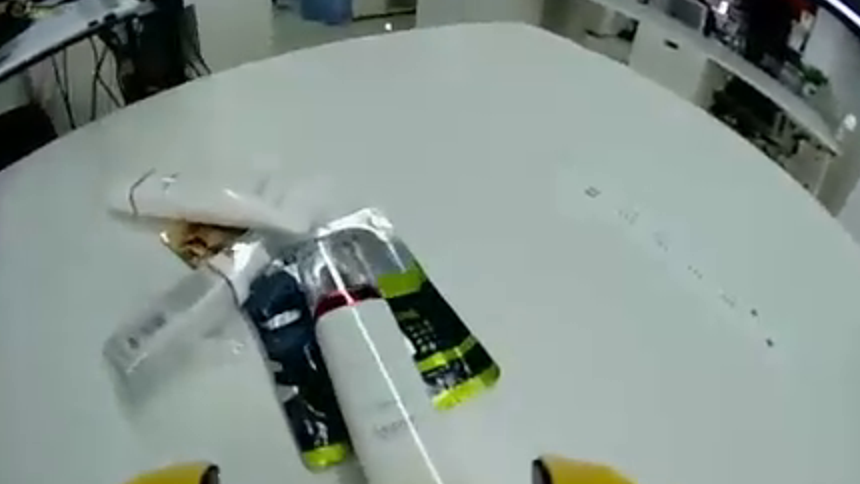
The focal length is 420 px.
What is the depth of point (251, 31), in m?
1.715
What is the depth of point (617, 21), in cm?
301.4
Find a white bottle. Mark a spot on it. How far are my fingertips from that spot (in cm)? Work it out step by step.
Where the fingertips would meet: at (409, 451), depth ≈ 12.8 cm
White bottle: at (393, 423), depth ≈ 17.0 cm
Forward = object depth - fingertip depth = 17.0 - 12.8 = 4.2 cm
Right of the fingertips ≈ -0.3 cm
Down from the fingertips ≈ 0.5 cm
Straight-line distance = sqrt(forward^2 + right^2 + down^2) = sqrt(4.2^2 + (-0.3)^2 + 0.5^2) = 4.2 cm
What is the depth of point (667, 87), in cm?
152.0
